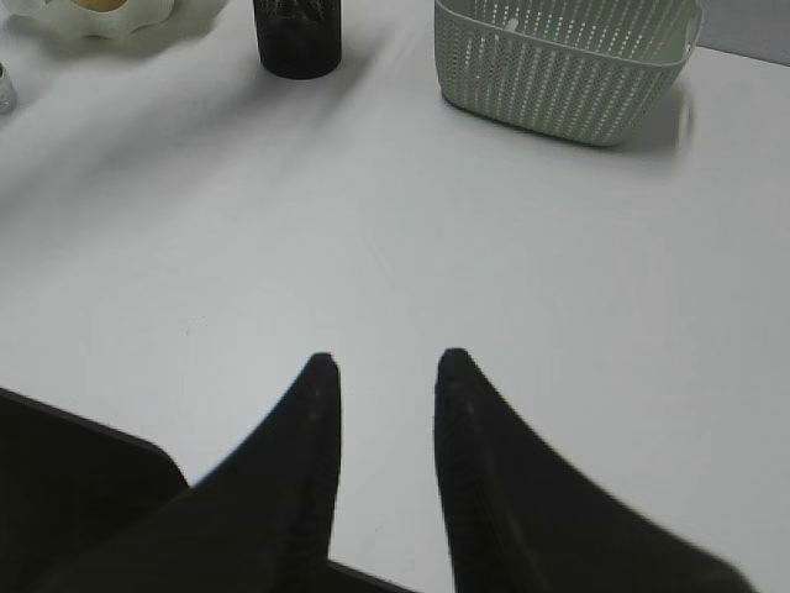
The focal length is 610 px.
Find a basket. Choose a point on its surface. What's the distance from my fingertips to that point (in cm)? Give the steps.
Where the fingertips would meet: at (392, 402), depth ≈ 12.1 cm
Basket: at (577, 71), depth ≈ 46.4 cm
Ahead = object depth - fingertip depth = 46.4 - 12.1 = 34.3 cm
Right of the fingertips ≈ 13.7 cm
Down from the fingertips ≈ -18.0 cm
Straight-line distance = √(ahead² + right² + down²) = √(34.3² + 13.7² + (-18.0)²) = 41.1 cm
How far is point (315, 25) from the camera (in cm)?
51.6
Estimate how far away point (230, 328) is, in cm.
38.5
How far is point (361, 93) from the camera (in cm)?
54.0
